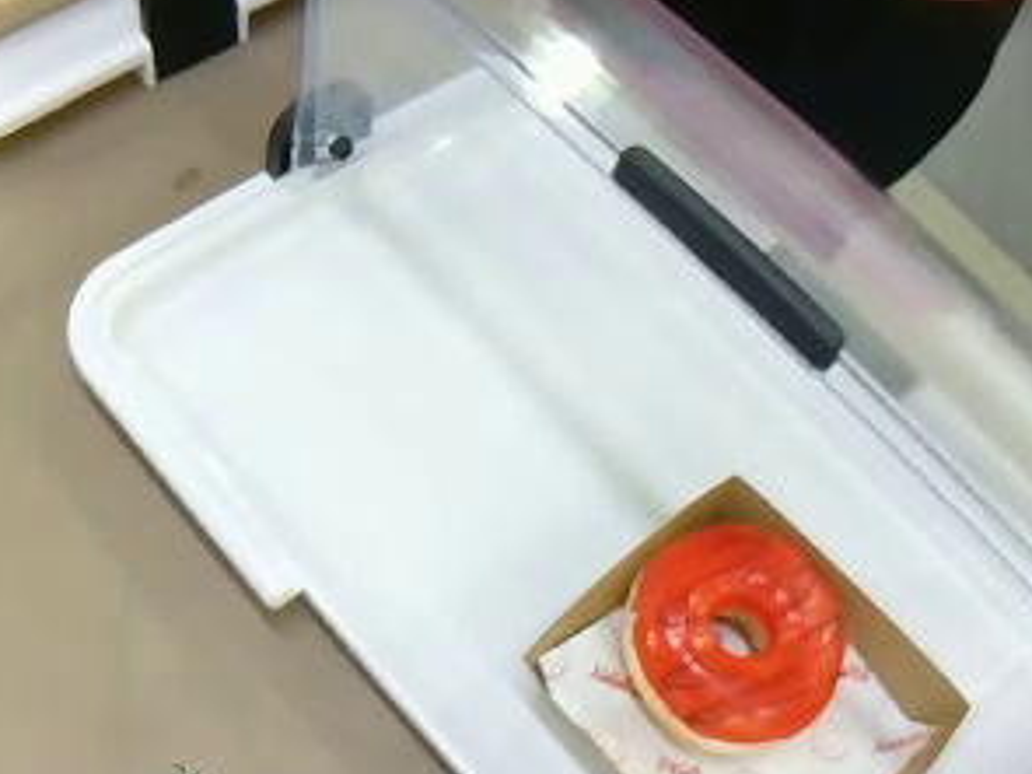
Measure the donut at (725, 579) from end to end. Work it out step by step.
Real size ~ 9.4 cm
Endpoints: (736, 523), (736, 751)
Size in pixels = 751 - 523 = 228 px
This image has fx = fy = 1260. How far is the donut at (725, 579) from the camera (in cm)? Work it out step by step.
Distance from the camera = focal length * real size / size in pixels = 1260 * 9.4 / 228 = 51.9 cm
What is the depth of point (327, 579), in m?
0.50
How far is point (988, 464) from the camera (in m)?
0.36
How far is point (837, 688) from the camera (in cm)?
49.7
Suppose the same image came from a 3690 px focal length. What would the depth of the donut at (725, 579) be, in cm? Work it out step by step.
Distance from the camera = focal length * real size / size in pixels = 3690 * 9.4 / 228 = 152.1 cm
